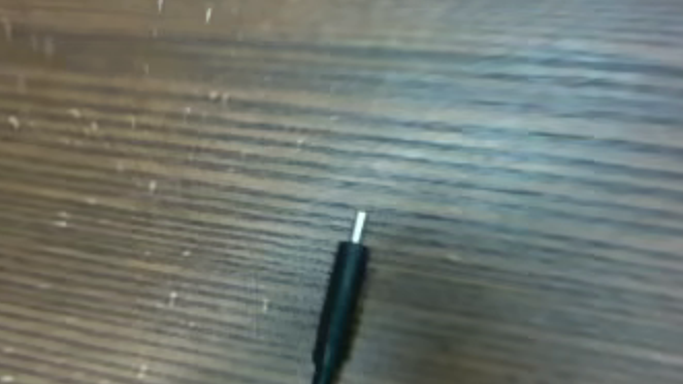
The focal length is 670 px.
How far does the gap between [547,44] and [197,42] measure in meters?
0.08

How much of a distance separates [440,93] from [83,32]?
0.09 meters

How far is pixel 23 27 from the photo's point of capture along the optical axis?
0.535 ft

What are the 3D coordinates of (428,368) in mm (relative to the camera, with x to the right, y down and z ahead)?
(18, 38, 144)

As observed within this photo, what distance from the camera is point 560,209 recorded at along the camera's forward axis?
0.14 metres

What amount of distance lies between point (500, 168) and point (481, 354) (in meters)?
0.04

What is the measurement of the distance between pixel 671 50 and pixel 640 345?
6.0 centimetres

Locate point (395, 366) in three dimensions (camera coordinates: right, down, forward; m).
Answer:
(0.011, 0.038, 0.144)

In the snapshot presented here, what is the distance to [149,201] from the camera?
0.15m

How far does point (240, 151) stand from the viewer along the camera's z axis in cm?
15.3

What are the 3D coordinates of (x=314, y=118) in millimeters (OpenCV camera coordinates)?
(-6, -16, 152)

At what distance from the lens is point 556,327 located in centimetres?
14.2

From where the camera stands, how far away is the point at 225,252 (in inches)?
5.95

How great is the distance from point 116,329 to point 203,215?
0.03 metres

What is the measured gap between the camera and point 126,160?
0.512 feet

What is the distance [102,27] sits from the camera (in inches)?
6.32

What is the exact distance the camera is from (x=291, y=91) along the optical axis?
154mm
